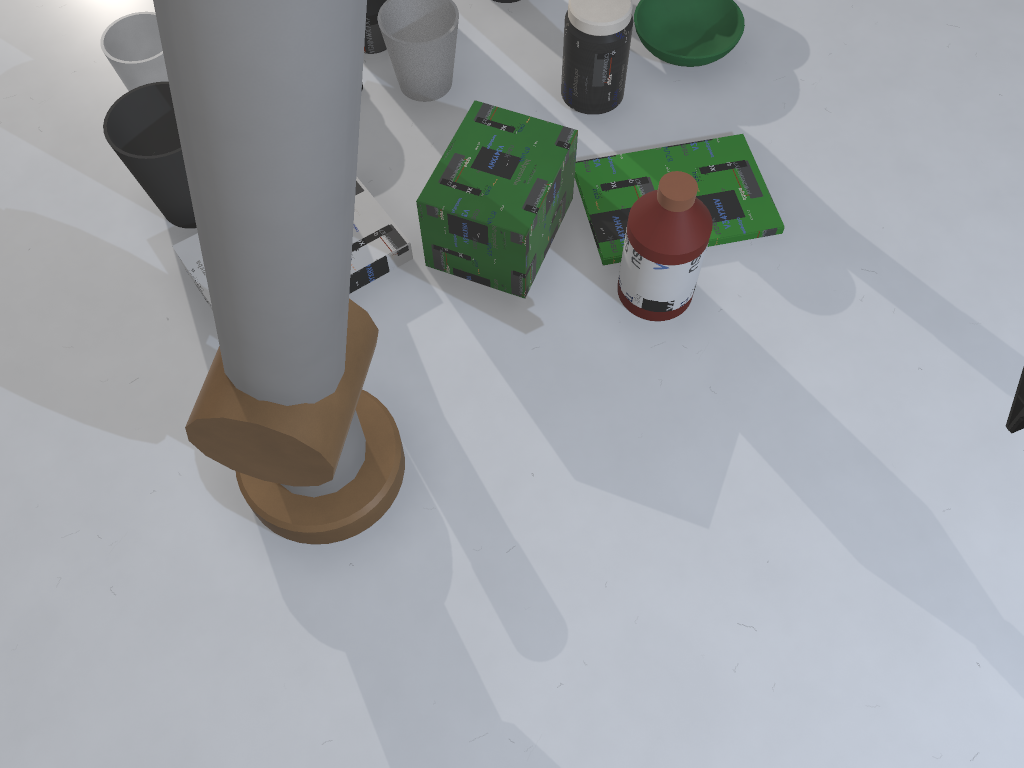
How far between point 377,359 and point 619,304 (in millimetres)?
221

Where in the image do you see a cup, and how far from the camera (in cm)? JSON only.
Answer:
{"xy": [421, 60], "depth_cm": 89.5}

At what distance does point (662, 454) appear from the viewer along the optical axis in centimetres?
76.0

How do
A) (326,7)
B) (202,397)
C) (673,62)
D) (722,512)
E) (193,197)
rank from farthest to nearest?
(673,62)
(722,512)
(202,397)
(193,197)
(326,7)

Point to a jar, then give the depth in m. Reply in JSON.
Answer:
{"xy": [596, 54], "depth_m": 0.868}

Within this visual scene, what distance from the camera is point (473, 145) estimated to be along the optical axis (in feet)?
2.627

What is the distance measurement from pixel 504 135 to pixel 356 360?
29.1 centimetres

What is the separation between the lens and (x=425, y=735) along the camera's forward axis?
656 mm

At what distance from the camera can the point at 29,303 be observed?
2.742 ft

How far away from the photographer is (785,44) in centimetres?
99.1

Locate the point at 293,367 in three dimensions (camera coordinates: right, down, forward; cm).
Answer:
(-12.5, -0.9, 52.9)

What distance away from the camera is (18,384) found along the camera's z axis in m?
0.795

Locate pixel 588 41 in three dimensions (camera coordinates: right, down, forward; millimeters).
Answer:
(71, -317, 858)

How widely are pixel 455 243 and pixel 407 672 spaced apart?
35.7 centimetres

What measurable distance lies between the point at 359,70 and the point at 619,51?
1.854ft

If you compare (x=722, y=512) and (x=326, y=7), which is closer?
(x=326, y=7)

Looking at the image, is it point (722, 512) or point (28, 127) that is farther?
point (28, 127)

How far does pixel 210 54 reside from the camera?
1.052ft

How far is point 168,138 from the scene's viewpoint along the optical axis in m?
0.860
